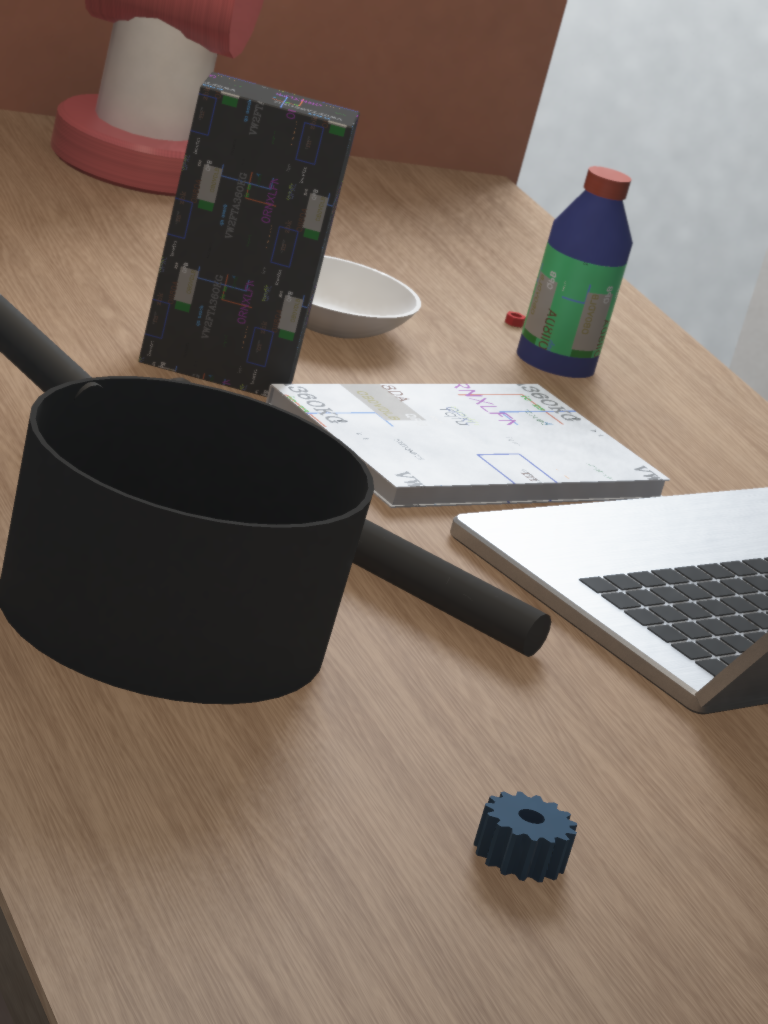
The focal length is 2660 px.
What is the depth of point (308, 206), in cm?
159.3
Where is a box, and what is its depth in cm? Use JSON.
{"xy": [247, 234], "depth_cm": 160.3}
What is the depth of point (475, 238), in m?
2.068
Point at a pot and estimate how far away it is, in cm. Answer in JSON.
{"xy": [168, 567], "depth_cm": 121.8}
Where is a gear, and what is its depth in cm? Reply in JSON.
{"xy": [525, 836], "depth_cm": 116.9}
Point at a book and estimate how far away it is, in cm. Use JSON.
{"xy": [472, 443], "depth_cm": 161.7}
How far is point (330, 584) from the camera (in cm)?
126.8
